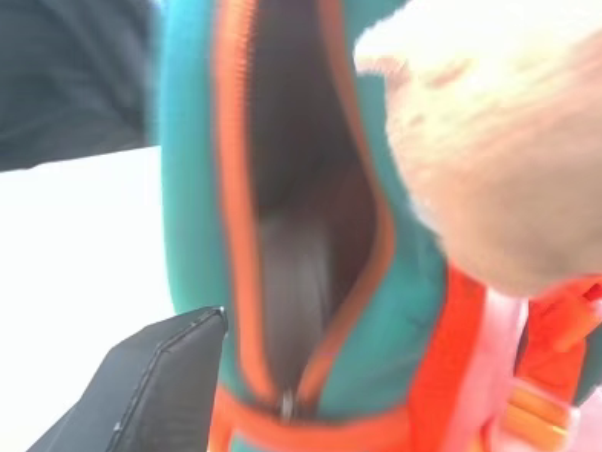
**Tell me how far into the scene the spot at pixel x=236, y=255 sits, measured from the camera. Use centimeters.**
About 15.2 centimeters.

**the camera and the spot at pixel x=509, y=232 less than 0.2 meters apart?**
Yes

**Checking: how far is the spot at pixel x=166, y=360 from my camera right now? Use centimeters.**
The spot at pixel x=166, y=360 sits about 7.9 centimeters away.

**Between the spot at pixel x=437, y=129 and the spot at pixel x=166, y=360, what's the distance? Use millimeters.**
Approximately 57 millimeters.

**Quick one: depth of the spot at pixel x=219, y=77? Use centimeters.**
Maybe 13.5 centimeters.

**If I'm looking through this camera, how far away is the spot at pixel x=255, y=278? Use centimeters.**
Roughly 15.6 centimeters.

